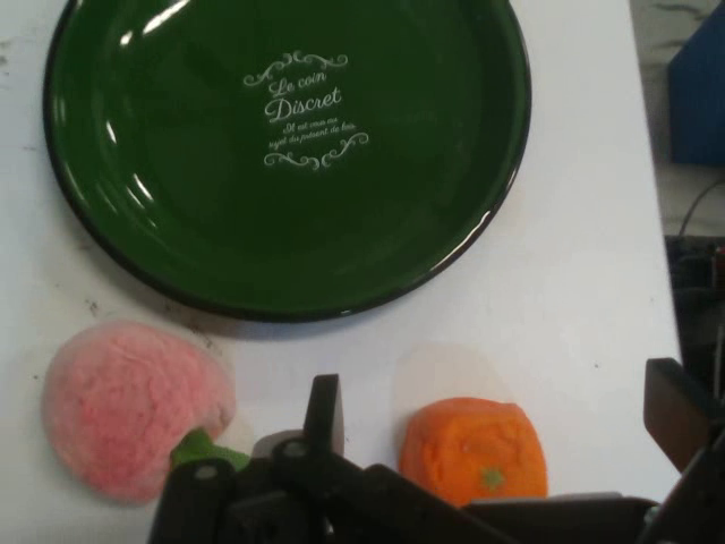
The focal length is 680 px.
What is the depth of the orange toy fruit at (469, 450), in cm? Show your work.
Actual span ≈ 5.9 cm
Edges: (399, 459), (540, 442)
Apparent span = sqrt((540 - 399)^2 + (459 - 442)^2) = 142 px
Distance from the camera = focal length * actual span / apparent span = 680 * 5.9 / 142 = 28.3 cm
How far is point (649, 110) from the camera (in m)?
1.06
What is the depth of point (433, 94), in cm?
35.1
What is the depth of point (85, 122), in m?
0.32
